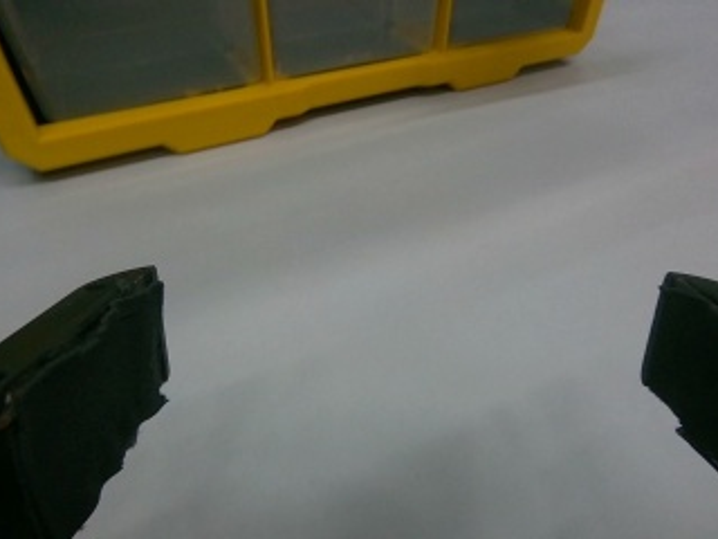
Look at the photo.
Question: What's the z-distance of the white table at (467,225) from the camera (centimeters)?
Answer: around 22.4 cm

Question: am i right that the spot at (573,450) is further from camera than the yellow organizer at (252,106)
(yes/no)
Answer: no

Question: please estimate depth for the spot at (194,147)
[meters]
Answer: around 0.269 m

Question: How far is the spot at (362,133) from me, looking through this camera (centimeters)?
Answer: around 28.9 cm

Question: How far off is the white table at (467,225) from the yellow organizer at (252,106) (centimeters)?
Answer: around 13.9 cm

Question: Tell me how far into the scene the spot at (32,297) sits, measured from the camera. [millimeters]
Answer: around 187 mm

